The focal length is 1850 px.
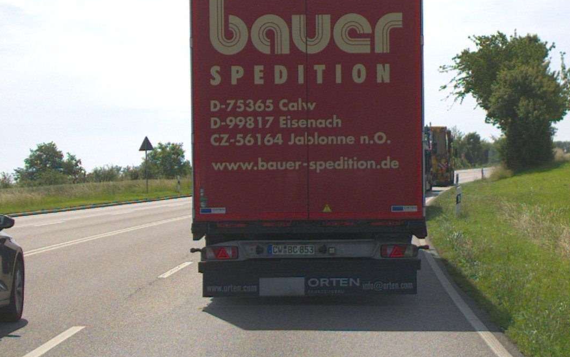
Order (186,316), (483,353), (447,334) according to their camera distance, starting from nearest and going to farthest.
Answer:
(483,353) < (447,334) < (186,316)

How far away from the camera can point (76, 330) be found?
1734 centimetres

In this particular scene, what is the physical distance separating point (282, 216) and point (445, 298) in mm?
2665

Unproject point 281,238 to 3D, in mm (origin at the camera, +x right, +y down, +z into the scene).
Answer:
(-45, 708, 21907)

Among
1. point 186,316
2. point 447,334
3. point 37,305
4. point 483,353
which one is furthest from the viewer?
point 37,305

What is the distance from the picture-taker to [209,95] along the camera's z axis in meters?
19.8

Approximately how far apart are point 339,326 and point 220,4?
4.05 m

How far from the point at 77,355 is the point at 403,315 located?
5191 millimetres

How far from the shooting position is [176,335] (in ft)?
54.8

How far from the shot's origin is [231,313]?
1936 cm

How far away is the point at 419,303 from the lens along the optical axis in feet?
66.5

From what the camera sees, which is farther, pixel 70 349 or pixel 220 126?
pixel 220 126

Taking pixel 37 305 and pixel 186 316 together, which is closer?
pixel 186 316

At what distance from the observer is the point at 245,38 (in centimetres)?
1978

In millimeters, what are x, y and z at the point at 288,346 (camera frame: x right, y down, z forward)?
(32, 1418, 15683)

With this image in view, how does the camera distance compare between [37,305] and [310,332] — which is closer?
[310,332]

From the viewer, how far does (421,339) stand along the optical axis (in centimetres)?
1637

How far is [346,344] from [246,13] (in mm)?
5081

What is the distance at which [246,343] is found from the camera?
1592 cm

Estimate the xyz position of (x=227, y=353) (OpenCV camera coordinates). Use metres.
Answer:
(-0.47, 1.42, 15.17)

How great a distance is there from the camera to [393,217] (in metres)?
19.8

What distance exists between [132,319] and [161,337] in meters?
2.24

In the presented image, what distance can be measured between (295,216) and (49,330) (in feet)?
11.7
